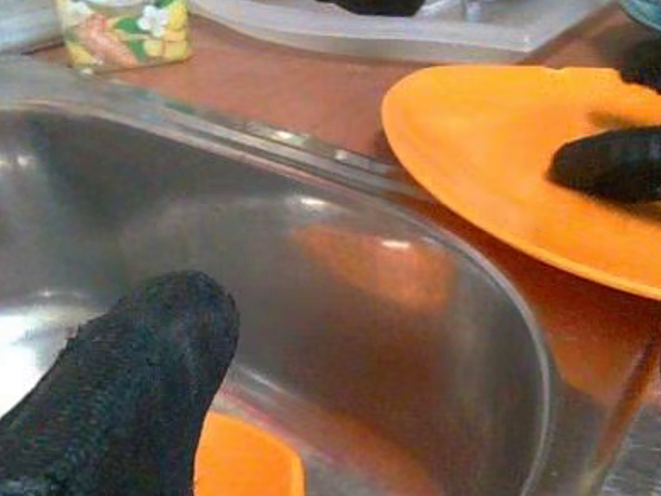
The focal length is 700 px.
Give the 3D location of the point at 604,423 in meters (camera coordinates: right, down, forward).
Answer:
(0.074, 0.048, 0.179)

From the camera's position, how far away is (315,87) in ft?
1.32

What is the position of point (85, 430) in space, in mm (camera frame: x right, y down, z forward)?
(-22, 17, 64)

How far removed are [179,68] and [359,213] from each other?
202 mm

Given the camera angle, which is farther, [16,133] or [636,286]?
[16,133]

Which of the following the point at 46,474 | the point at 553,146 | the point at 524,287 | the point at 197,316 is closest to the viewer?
the point at 46,474

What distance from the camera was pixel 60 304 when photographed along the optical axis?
0.43 m

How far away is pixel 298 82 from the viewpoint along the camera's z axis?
40.8 centimetres

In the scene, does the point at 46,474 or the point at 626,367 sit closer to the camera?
the point at 46,474

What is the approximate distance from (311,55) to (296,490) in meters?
0.28

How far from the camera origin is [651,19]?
1.309 ft

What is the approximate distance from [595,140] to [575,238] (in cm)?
4.8

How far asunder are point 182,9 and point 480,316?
0.29 meters

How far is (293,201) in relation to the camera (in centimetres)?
30.7

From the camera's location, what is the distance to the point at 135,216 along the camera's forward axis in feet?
1.25

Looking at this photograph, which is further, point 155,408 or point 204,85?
point 204,85

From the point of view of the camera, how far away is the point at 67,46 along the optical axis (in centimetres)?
42.1

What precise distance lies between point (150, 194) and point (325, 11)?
178 millimetres

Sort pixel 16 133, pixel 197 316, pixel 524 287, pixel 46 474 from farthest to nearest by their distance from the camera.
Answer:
pixel 16 133
pixel 524 287
pixel 197 316
pixel 46 474

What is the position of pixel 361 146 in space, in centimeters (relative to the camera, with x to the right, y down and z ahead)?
(1.6, -4.9, 33.7)

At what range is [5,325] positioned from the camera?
421mm

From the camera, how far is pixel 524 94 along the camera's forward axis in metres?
0.33

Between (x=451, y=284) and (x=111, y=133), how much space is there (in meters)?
0.20
